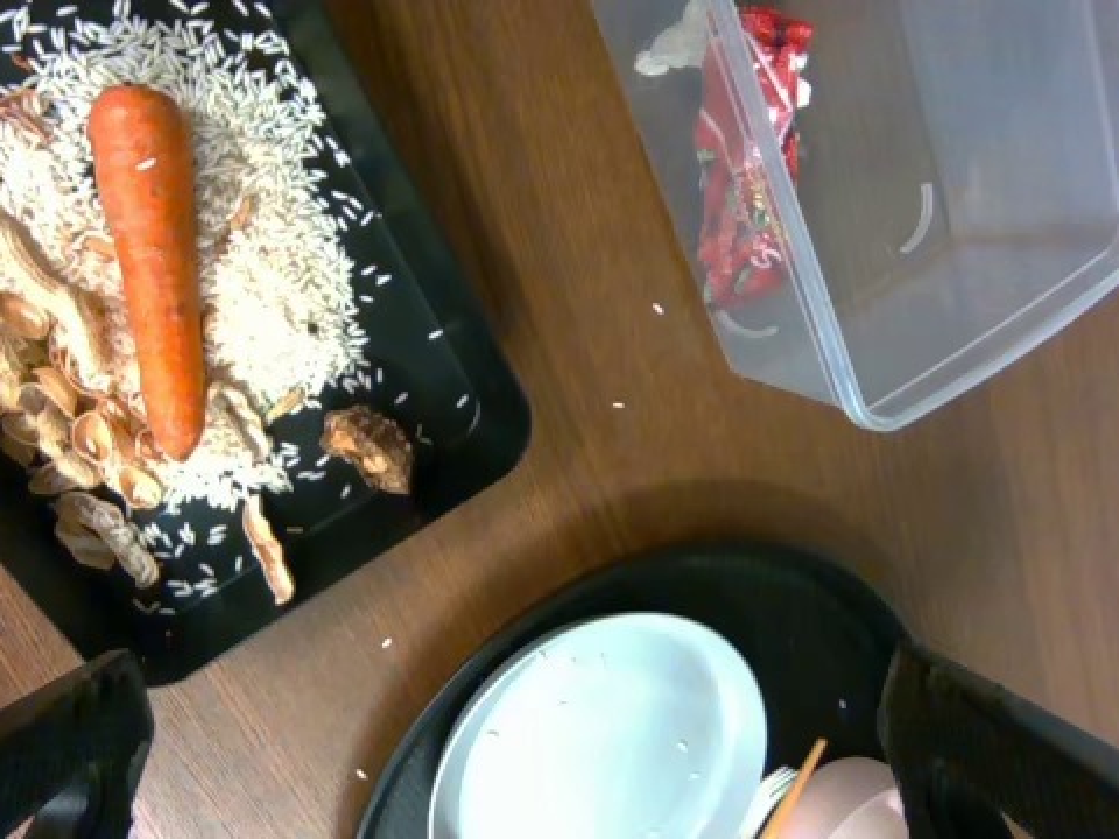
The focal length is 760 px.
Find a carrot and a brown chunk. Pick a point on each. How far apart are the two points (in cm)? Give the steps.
Carrot: pixel (138, 124), depth ~ 24.9 cm
Brown chunk: pixel (367, 441), depth ~ 30.7 cm
Offset across the image ~ 12.5 cm
Depth offset = 30.7 - 24.9 = 5.8 cm
Total distance = sqrt(offset across the image**2 + depth offset**2) = sqrt(12.5**2 + 5.8**2) = 13.8 cm
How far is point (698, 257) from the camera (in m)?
0.352
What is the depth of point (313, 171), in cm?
29.4
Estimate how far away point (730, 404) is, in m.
0.387
